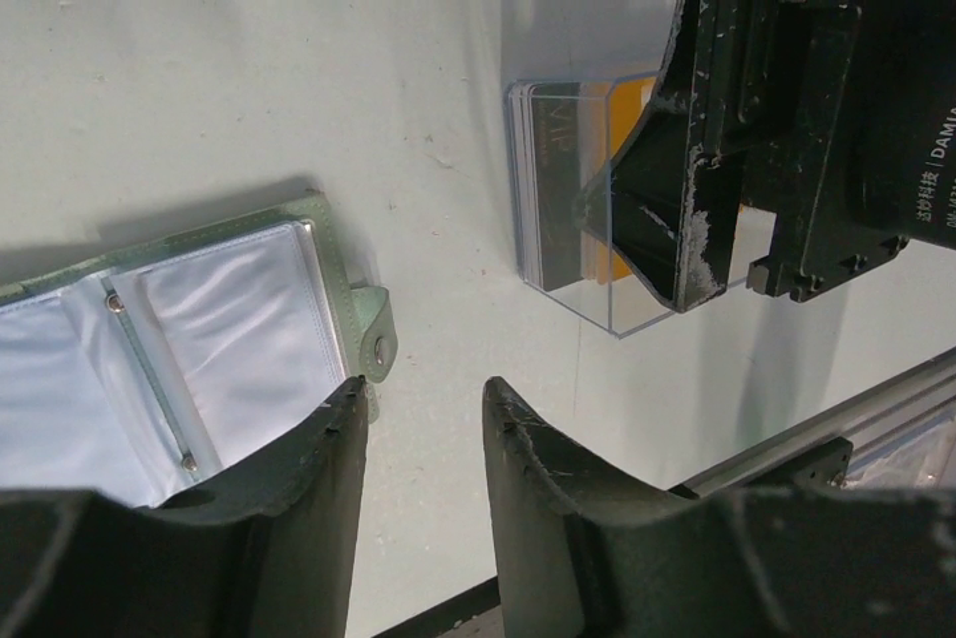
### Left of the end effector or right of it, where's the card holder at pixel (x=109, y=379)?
left

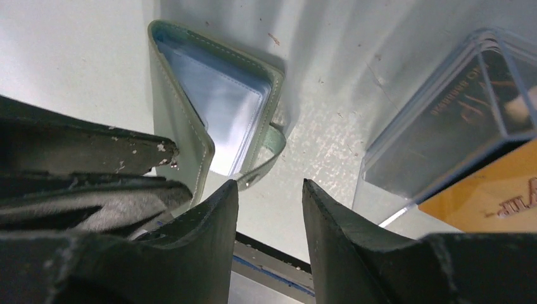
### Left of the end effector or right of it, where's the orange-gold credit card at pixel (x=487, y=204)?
right

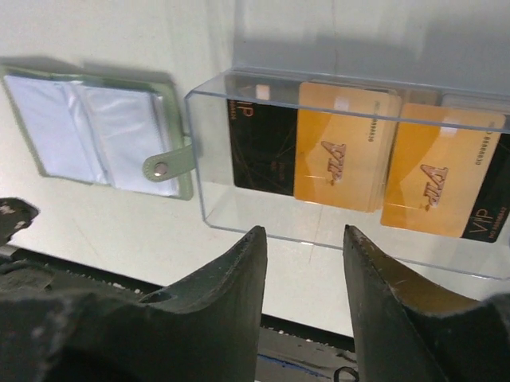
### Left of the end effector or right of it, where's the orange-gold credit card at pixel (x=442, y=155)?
right

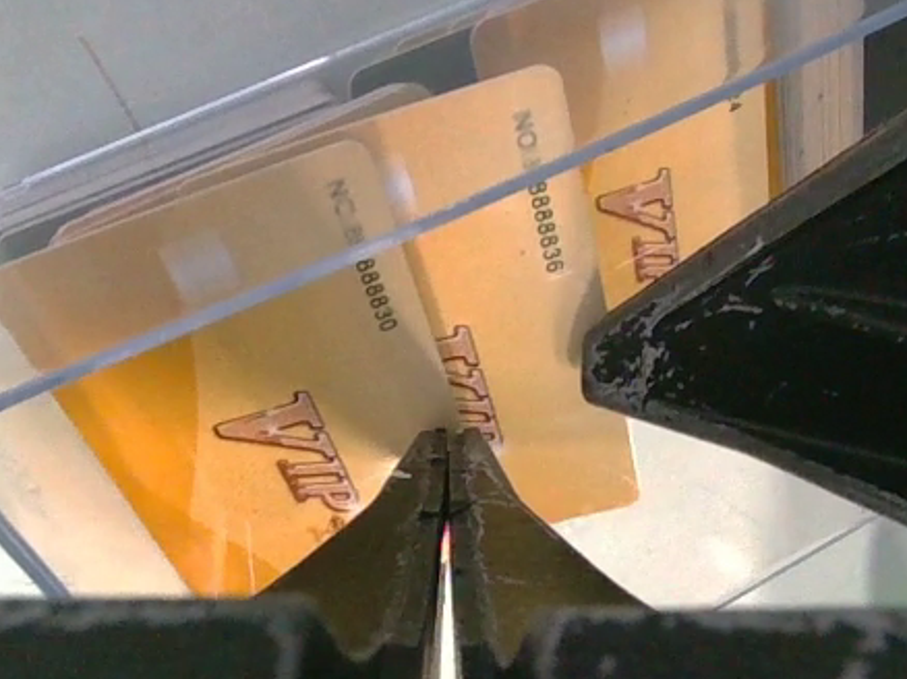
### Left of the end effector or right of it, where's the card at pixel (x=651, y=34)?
right

